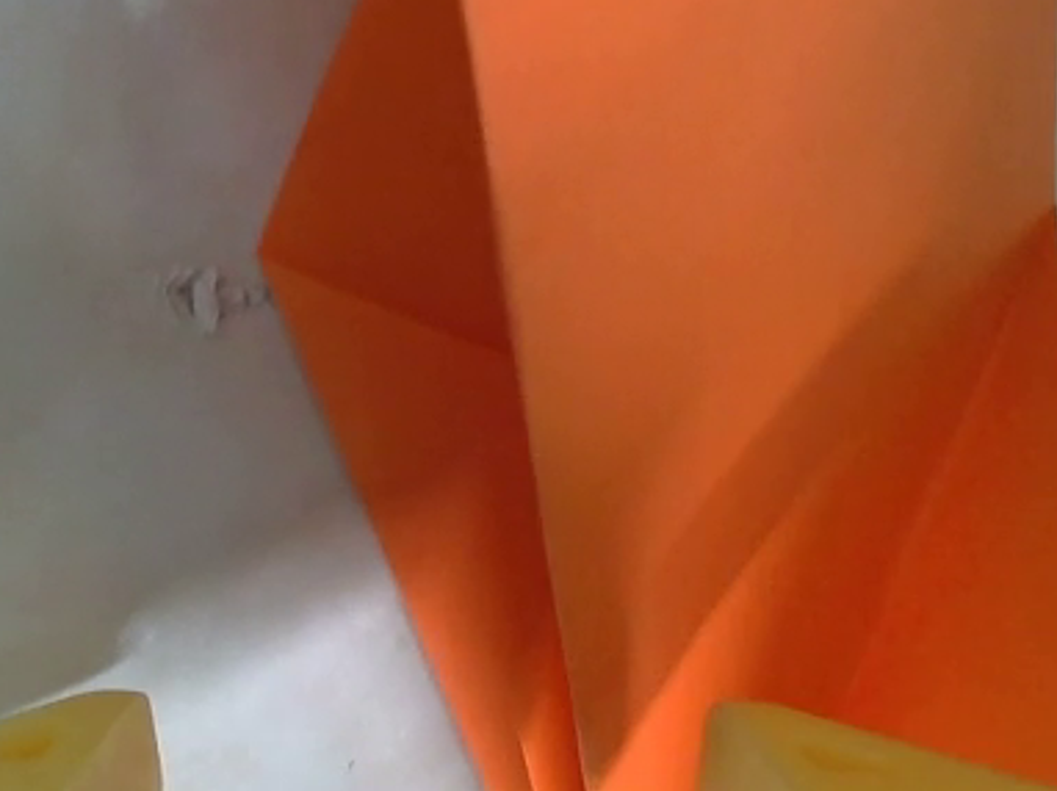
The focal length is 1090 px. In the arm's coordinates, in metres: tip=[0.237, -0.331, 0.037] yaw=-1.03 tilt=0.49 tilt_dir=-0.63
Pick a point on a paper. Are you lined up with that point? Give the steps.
Paper: at (748, 233)
Where the gripper would land: (335, 629)
Offset right in the image ≈ 0.046 m
Offset up in the image ≈ 0.039 m
Image right, in the arm's axes = (cos(yaw), sin(yaw)) = (cos(-1.03), sin(-1.03)) = (0.515, -0.857)
Image up, in the arm's axes = (-sin(yaw), cos(yaw)) = (0.857, 0.515)
Move = offset right × image right + offset up × image up = 0.046 × (0.515, -0.857) + 0.039 × (0.857, 0.515) = (0.057, -0.019) m
Goal = tip + move = (0.237, -0.331) + (0.057, -0.019) = (0.294, -0.350) m
Distance to move = √(0.057² + (-0.019)²) = 0.060 m
Lined up (within 0.02 m)? 0.060 ≥ 0.02, so no
